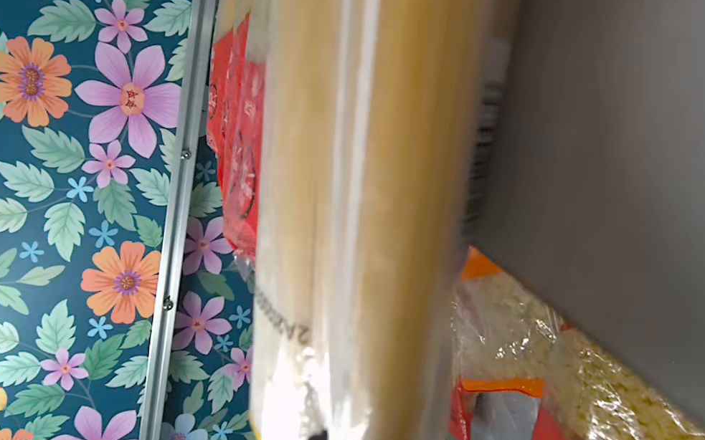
Q: How much distance separates the camera from the spot at (x=199, y=118), in centimeters?
A: 65.2
Q: Depth to the spot at (x=140, y=39), please. (in centimeters)
A: 62.8
Q: I'd like the distance from the camera to the spot at (x=11, y=175). (in centimeters)
A: 62.8
Q: Distance from camera to the spot at (x=214, y=3): does it exceed 30 cm? True or false?
A: True
Q: What's the distance to the spot at (x=155, y=223) from the camera position, in centimeters?
A: 70.5
Q: What's the range from the camera to the spot at (x=516, y=422), in centimeters?
A: 56.8
Q: distance camera the spot at (x=267, y=429)
(in centimeters)
A: 11.6
